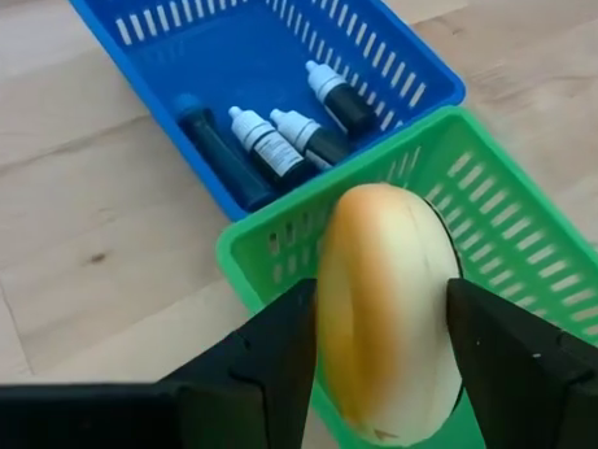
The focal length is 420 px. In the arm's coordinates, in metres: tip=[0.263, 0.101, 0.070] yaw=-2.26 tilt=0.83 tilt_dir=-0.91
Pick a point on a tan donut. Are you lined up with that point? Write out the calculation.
Tan donut: at (388, 266)
Going straight down, the gripper lands at: (380, 293)
Error right in the picture ≈ 0.000 m
Error up in the picture ≈ 0.005 m
Picture right, in the arm's axes = (cos(yaw), sin(yaw)) = (cos(-2.26), sin(-2.26)) = (-0.636, -0.772)
Picture up, in the arm's axes = (-sin(yaw), cos(yaw)) = (0.772, -0.636)
Move = error right * picture right + error up * picture up = 0.000 * (-0.636, -0.772) + 0.005 * (0.772, -0.636) = (0.004, -0.003) m
New position = tip + move = (0.263, 0.101) + (0.004, -0.003) = (0.267, 0.098) m
Length of the move = sqrt(0.004^2 + (-0.003)^2) = 0.005 m
Lined up (within 0.02 m)? 0.005 < 0.02, so yes
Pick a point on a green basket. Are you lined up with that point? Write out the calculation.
Green basket: at (529, 260)
Going straight down, the gripper lands at: (380, 293)
Error right in the picture ≈ 0.064 m
Error up in the picture ≈ 0.023 m
Picture right, in the arm's axes = (cos(yaw), sin(yaw)) = (cos(-2.26), sin(-2.26)) = (-0.636, -0.772)
Picture up, in the arm's axes = (-sin(yaw), cos(yaw)) = (0.772, -0.636)
Move = error right * picture right + error up * picture up = 0.064 * (-0.636, -0.772) + 0.023 * (0.772, -0.636) = (-0.023, -0.064) m
New position = tip + move = (0.263, 0.101) + (-0.023, -0.064) = (0.240, 0.037) m
Length of the move = sqrt((-0.023)^2 + (-0.064)^2) = 0.068 m
Lined up (within 0.02 m)? 0.068 >= 0.02, so no
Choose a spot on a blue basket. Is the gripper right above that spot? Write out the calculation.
Blue basket: at (218, 40)
Going straight down, the gripper lands at: (380, 293)
Error right in the picture ≈ -0.063 m
Error up in the picture ≈ 0.162 m
Picture right, in the arm's axes = (cos(yaw), sin(yaw)) = (cos(-2.26), sin(-2.26)) = (-0.636, -0.772)
Picture up, in the arm's axes = (-sin(yaw), cos(yaw)) = (0.772, -0.636)
Move = error right * picture right + error up * picture up = -0.063 * (-0.636, -0.772) + 0.162 * (0.772, -0.636) = (0.165, -0.054) m
New position = tip + move = (0.263, 0.101) + (0.165, -0.054) = (0.428, 0.047) m
Length of the move = sqrt(0.165^2 + (-0.054)^2) = 0.174 m
Lined up (within 0.02 m)? 0.174 >= 0.02, so no
